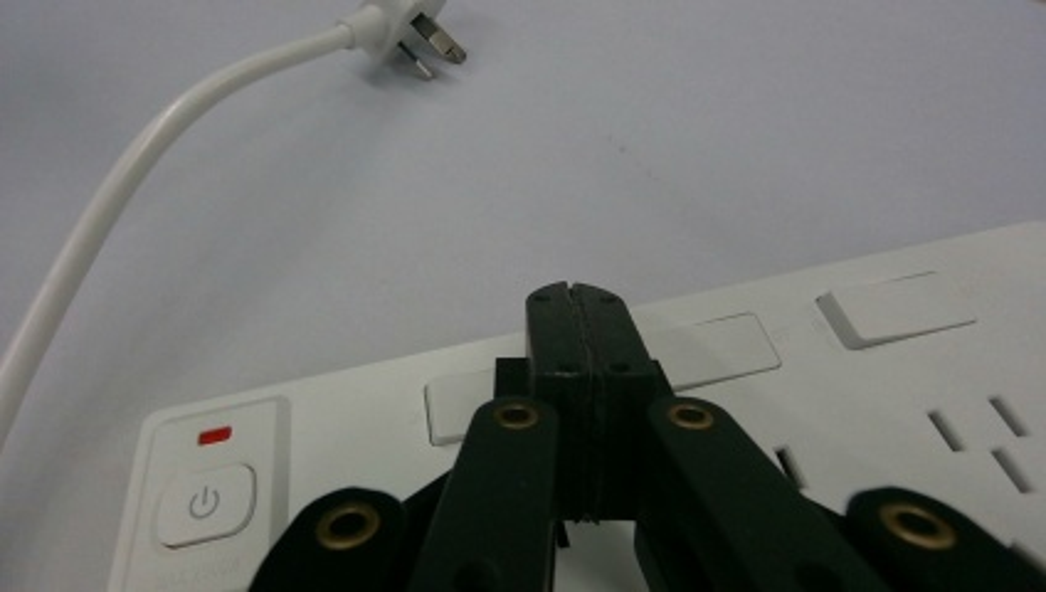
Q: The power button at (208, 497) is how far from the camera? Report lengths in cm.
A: 10.1 cm
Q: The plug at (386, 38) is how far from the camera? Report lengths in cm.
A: 20.1 cm
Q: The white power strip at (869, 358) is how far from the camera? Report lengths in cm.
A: 10.9 cm
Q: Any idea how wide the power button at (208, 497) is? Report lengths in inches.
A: 0.7 in
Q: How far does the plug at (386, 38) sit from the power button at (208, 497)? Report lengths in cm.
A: 16.8 cm
